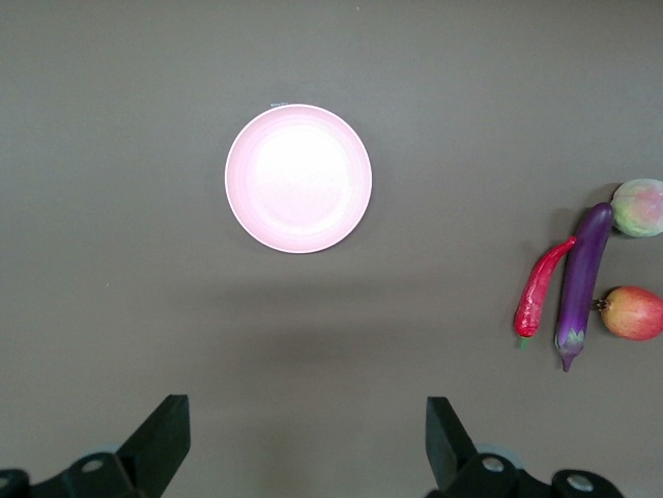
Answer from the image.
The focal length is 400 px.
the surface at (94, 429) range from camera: 24.2in.
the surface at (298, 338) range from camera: 23.7in.
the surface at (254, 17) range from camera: 21.1in.
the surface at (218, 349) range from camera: 23.7in.
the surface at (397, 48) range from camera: 21.5in.
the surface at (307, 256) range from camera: 23.0in.
